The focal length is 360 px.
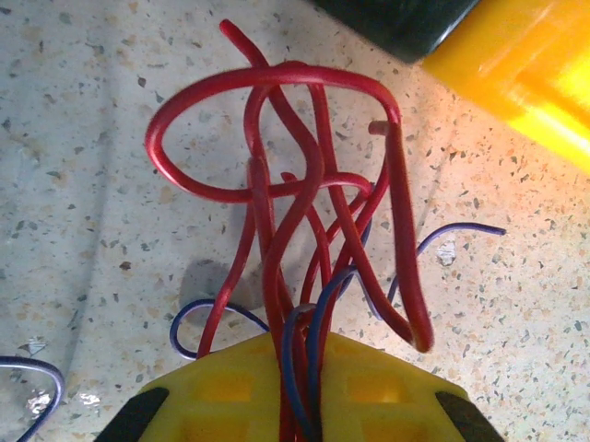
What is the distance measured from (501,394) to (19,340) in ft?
0.51

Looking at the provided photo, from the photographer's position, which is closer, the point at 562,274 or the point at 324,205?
the point at 324,205

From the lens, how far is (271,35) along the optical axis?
0.09 metres

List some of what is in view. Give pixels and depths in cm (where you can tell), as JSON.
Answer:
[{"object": "table", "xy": [83, 167], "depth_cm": 8.5}, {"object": "cables", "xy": [295, 184]}]

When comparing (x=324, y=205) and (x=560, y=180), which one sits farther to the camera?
(x=560, y=180)

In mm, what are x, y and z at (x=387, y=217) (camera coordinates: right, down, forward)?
(29, -1, 111)

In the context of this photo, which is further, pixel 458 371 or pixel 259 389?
pixel 458 371

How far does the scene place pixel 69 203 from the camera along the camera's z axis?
8.5cm

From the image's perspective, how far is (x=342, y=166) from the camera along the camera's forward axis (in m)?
0.10

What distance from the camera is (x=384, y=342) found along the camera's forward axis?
115 mm

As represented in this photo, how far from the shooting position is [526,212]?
0.13 meters

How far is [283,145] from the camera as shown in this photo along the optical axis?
9.9cm

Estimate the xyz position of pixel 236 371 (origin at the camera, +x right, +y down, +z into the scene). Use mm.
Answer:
(-12, 30, 71)

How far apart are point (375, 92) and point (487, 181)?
0.232ft

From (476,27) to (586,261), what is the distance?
0.12 metres

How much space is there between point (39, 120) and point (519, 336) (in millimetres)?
165

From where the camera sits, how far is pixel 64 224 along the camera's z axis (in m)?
0.09

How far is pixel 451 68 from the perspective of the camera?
2.92 inches
